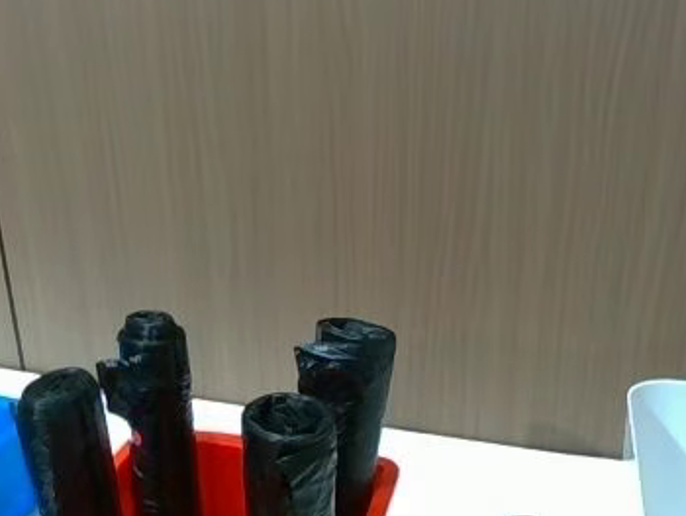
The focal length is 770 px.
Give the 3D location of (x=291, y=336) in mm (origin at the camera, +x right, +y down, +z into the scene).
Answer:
(-44, 67, 650)

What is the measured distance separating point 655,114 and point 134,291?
44.1cm

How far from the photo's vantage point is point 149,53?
0.615 meters

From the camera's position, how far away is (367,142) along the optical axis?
1.915ft

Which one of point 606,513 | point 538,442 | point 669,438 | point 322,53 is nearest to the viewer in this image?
point 669,438

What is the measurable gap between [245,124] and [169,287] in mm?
162

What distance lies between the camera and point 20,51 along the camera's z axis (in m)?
0.646

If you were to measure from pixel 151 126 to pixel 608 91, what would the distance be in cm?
34.9

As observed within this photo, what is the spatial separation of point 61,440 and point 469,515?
0.991 feet

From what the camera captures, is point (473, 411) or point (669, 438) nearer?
point (669, 438)

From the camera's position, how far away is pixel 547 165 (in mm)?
551

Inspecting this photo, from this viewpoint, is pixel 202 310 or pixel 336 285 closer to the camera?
pixel 336 285

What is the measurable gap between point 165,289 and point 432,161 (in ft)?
0.851

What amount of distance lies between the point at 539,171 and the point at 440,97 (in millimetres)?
88

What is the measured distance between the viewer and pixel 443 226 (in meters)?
0.585

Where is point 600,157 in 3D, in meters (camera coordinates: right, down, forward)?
(0.177, -0.068, 0.539)

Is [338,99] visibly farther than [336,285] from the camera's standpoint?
No

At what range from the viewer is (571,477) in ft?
1.892

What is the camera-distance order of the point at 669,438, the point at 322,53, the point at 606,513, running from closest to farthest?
the point at 669,438 < the point at 606,513 < the point at 322,53

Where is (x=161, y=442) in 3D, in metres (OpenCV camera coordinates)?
(-0.108, 0.110, 0.452)

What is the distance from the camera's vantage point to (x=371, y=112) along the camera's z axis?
57.7cm

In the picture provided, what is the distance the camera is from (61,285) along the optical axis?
701mm

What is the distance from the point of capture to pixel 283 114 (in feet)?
1.958
